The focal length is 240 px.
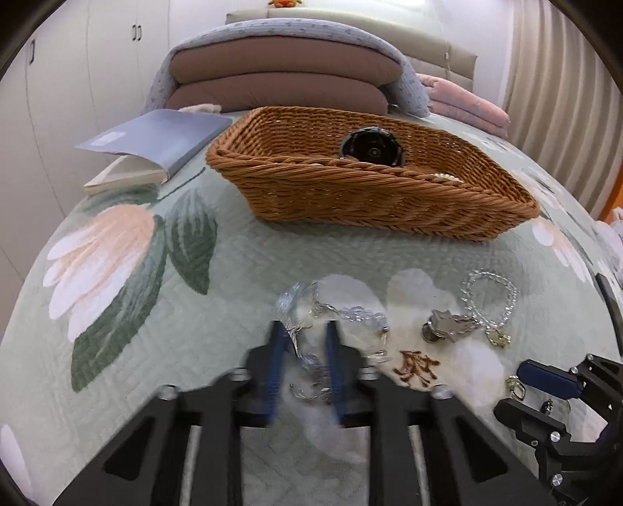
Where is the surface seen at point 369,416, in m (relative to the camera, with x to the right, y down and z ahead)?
(0.021, 0.050, 0.067)

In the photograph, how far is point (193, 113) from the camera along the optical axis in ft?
1.234

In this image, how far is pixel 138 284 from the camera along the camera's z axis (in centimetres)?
14.2

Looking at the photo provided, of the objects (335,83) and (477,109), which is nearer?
(335,83)

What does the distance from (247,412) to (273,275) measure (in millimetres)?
96

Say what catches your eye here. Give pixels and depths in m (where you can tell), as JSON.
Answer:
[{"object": "blue book", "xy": [156, 140], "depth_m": 0.255}, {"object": "silver beaded bracelet", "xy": [331, 311]}, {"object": "black watch", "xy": [372, 146], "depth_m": 0.201}]

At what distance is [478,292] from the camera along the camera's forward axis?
15.2cm

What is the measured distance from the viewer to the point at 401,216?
174 mm

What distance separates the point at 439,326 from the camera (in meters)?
0.120

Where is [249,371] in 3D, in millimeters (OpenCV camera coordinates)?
(-22, 39, 83)

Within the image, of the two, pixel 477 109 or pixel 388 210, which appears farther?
pixel 477 109

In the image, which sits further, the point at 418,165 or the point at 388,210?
the point at 418,165

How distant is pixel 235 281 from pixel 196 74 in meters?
0.630

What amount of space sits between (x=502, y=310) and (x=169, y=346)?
0.765 feet

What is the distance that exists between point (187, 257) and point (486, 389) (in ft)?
0.723

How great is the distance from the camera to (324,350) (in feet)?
0.394

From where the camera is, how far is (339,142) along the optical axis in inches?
10.40

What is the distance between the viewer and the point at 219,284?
0.147 metres
